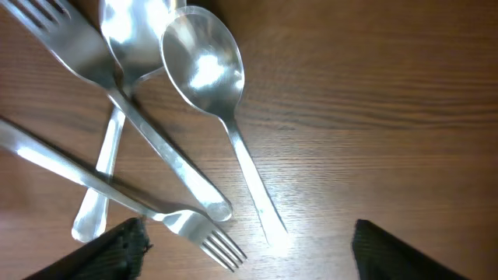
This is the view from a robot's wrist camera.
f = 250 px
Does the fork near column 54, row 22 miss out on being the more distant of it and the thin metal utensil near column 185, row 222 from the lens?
yes
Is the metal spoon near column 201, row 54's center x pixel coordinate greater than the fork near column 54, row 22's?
yes
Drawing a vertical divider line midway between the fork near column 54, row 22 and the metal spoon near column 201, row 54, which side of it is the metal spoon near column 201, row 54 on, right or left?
right
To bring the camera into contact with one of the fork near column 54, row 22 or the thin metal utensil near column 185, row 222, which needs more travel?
the thin metal utensil
